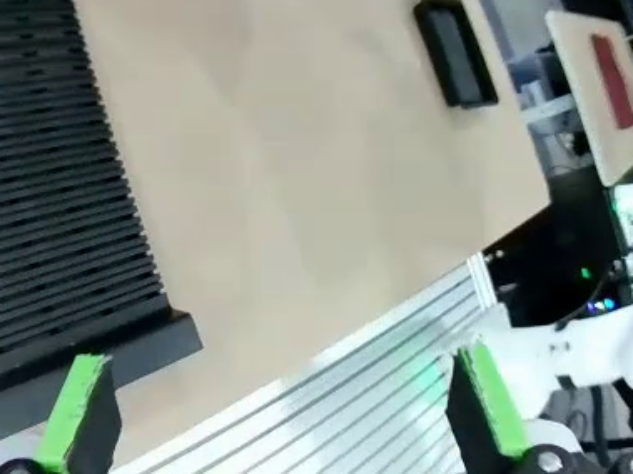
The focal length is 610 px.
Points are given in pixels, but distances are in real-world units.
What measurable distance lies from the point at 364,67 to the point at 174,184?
346 millimetres

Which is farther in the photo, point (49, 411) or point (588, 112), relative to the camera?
point (588, 112)

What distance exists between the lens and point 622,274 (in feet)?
6.148

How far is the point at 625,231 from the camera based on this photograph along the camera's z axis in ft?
6.064

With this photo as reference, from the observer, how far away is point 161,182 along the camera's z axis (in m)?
0.503

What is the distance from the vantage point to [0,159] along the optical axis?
383 millimetres

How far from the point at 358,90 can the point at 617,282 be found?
64.29 inches

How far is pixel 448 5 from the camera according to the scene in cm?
91.8

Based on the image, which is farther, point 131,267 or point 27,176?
point 131,267

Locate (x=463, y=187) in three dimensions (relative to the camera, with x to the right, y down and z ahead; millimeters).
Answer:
(213, -70, 859)

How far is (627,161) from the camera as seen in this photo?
205.1cm

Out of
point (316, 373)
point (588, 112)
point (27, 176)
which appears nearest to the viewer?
point (27, 176)

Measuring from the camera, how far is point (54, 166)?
0.411 metres

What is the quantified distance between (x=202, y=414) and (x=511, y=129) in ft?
2.548

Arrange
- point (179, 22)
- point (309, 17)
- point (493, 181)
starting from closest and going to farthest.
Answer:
point (179, 22)
point (309, 17)
point (493, 181)

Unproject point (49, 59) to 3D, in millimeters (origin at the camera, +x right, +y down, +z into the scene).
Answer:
(-206, -135, 421)

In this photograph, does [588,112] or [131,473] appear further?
[588,112]

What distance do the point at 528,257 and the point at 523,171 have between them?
1.338 metres

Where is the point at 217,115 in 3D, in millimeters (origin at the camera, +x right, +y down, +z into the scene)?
(-93, -115, 563)

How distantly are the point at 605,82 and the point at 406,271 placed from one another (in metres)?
1.782

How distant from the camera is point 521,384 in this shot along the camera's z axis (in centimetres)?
96.4

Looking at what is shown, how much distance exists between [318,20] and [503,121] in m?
0.445

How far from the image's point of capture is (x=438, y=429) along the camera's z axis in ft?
3.089
